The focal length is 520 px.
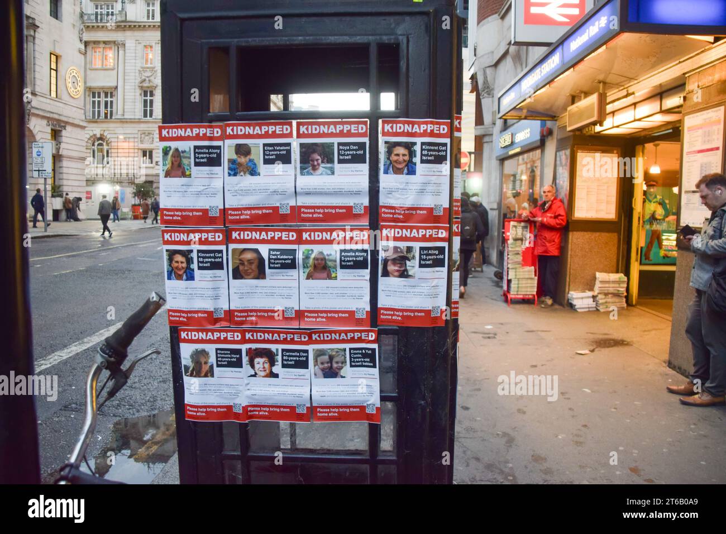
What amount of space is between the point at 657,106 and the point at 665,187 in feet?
9.89

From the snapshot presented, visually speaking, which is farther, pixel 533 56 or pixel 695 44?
pixel 533 56

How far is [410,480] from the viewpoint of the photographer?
1.97m

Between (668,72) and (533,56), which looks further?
(533,56)

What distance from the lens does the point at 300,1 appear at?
1.87 metres

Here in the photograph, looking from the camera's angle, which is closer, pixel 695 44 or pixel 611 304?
pixel 695 44

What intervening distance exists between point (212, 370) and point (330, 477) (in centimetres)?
63

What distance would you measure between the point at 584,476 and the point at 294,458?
2381 millimetres

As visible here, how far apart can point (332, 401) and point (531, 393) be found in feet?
11.6

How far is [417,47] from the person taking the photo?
1.81 m

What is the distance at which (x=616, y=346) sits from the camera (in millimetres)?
6531

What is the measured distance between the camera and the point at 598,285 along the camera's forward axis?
28.4 ft

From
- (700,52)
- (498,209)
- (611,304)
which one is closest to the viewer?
(700,52)

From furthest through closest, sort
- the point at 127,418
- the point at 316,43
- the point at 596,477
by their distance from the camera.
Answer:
the point at 127,418, the point at 596,477, the point at 316,43

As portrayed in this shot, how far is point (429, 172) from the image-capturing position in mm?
1898

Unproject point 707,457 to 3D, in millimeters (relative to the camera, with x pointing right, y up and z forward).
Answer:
(2473, -1370, 3748)

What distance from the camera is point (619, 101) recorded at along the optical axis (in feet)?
24.4

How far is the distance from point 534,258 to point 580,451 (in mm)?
5920

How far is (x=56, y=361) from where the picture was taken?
18.3 ft

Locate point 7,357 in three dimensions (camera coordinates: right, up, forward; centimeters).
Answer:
(-134, -34, 197)

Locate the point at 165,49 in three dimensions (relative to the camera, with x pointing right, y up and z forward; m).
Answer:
(-0.72, 0.80, 1.91)
